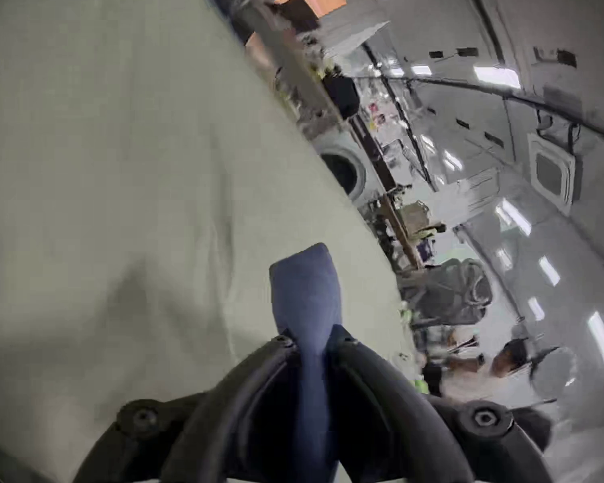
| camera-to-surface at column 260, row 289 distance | 28.5 cm. |
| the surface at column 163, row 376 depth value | 13.8 cm. |
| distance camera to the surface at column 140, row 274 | 16.0 cm. |
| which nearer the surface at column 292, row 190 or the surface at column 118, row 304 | The surface at column 118, row 304. |
